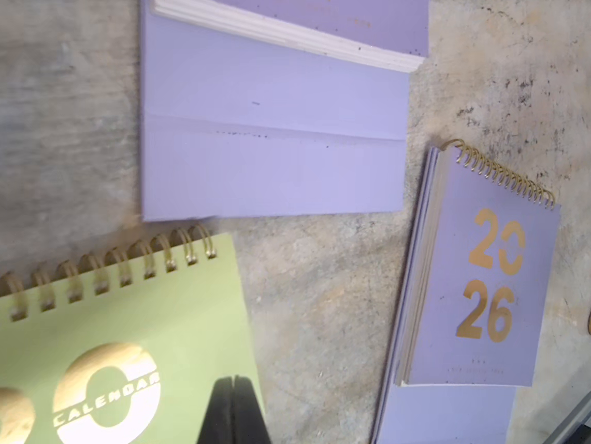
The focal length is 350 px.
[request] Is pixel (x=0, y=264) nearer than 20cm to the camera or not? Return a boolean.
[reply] True
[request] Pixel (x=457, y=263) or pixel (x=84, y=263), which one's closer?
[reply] Pixel (x=84, y=263).
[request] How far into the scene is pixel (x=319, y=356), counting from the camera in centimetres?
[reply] 19.7cm.
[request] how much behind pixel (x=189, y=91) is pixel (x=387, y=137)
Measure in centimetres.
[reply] 7.3cm.
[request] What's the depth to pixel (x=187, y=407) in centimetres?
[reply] 13.4cm.
